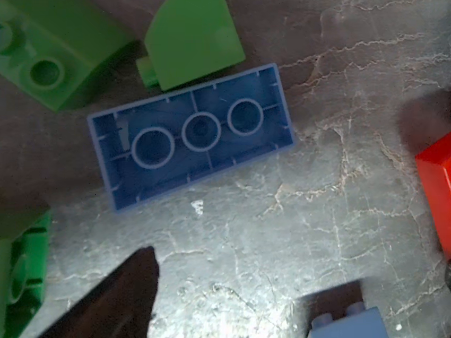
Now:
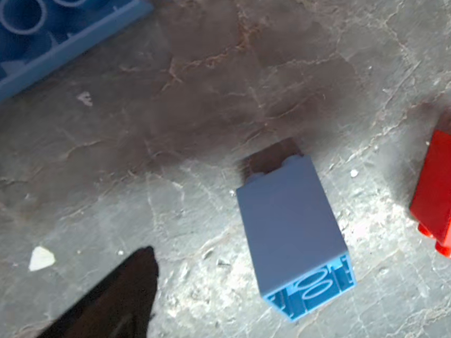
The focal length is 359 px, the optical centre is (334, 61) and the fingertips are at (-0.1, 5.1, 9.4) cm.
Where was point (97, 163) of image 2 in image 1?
[188, 272]
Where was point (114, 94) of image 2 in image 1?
[223, 207]
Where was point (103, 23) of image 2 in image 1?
[262, 155]
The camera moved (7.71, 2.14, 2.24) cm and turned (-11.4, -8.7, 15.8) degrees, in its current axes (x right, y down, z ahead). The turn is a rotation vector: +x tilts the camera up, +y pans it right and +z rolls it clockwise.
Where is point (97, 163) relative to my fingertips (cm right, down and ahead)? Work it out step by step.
In image 1: (188, 272)
Lens distortion: small
With the camera's turn undone = (188, 272) rotated by (11.4, 8.7, -15.8) degrees = (303, 200)
Disparity in x = 303 - 97 = 206 px
Pixels from centre = 303 - 334 = -31 px
Depth = (focal length * move right - pixels from centre * move ahead) / disparity = (359 * 7.71 - (-31) * 2.24) / 206 = (2767.89 - (-69.44)) / 206 = 2837.33 / 206 = 13.8 cm
Right of the camera ≈ -9.1 cm
Down from the camera ≈ 3.7 cm
Offset = (right, down, depth) - fingertips = (-9.1, 3.7, 13.8) - (-0.1, 5.1, 9.4) = (-9.0, -1.4, 4.4) cm
Is that point where the fingertips would close? no
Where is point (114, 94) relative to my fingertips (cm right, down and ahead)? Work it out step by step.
In image 1: (223, 207)
Lens distortion: small
With the camera's turn undone = (223, 207) rotated by (11.4, 8.7, -15.8) degrees = (315, 142)
Disparity in x = 315 - 114 = 201 px
Pixels from centre = 315 - 334 = -19 px
Depth = (focal length * move right - pixels from centre * move ahead) / disparity = (359 * 7.71 - (-19) * 2.24) / 201 = (2767.89 - (-42.56)) / 201 = 2810.45 / 201 = 14.0 cm
Right of the camera = (x - centre x) * depth / focal length = (114 - 334) * 14.0 / 359 = -8.6 cm
Down from the camera = (y - centre y) * depth / focal length = (94 - 61) * 14.0 / 359 = 1.3 cm
Offset = (right, down, depth) - fingertips = (-8.6, 1.3, 14.0) - (-0.1, 5.1, 9.4) = (-8.5, -3.8, 4.6) cm
Is that point where the fingertips would close? no
